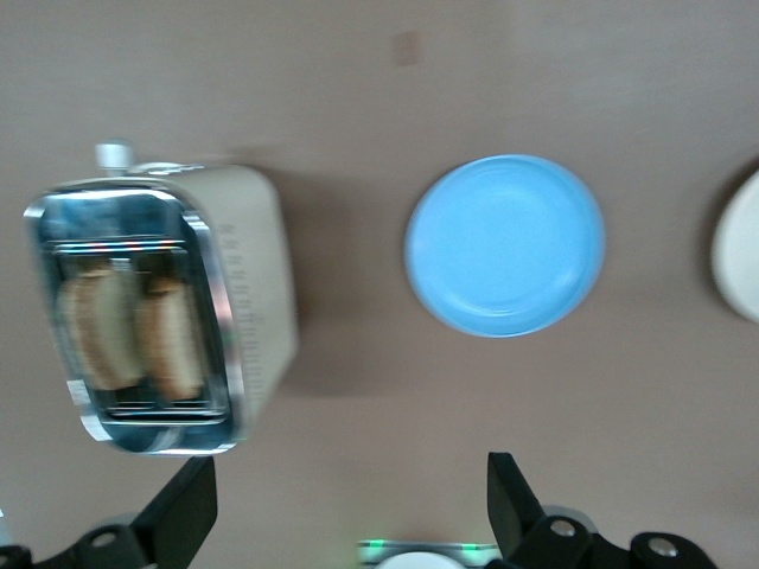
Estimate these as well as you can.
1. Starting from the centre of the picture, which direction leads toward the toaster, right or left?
left
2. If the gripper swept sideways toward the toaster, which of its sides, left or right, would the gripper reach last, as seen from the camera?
left
